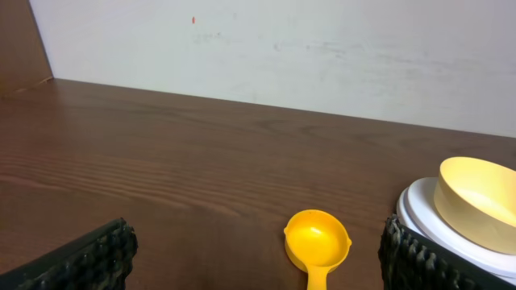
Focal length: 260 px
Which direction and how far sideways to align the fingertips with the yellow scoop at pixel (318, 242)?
Right by 6.4 centimeters

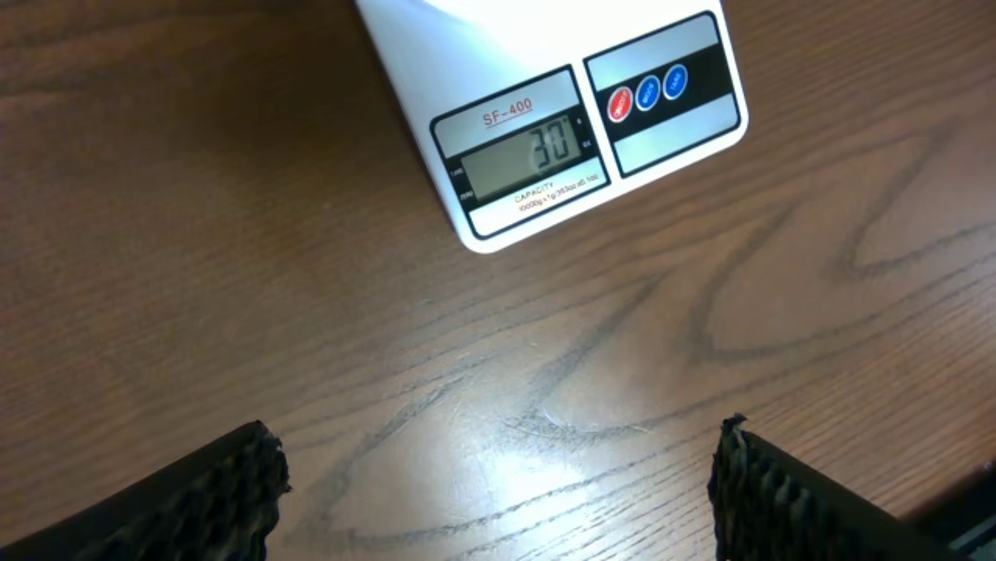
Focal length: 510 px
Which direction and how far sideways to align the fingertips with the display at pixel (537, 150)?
Right by 1.6 centimeters

